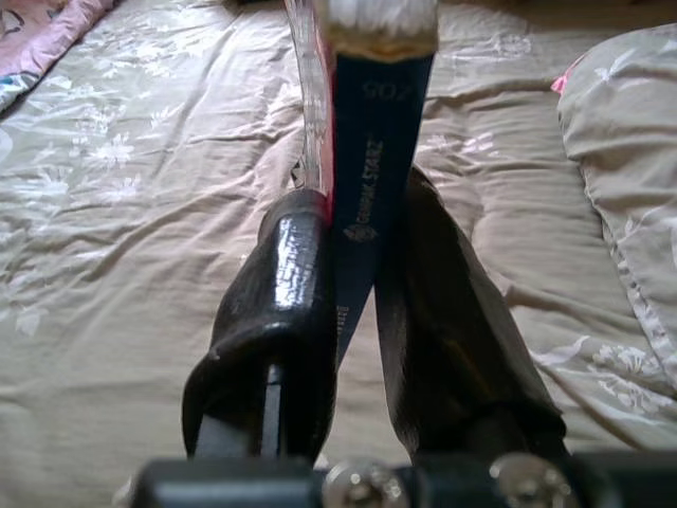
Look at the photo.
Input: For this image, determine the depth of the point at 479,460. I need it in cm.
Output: 5.9 centimeters
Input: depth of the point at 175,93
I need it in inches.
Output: 29.4 inches
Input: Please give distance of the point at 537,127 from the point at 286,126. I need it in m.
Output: 0.357 meters
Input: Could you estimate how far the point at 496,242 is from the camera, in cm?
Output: 45.9 centimeters
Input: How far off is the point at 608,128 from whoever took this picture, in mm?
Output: 442 millimeters
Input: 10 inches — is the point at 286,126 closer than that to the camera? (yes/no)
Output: no
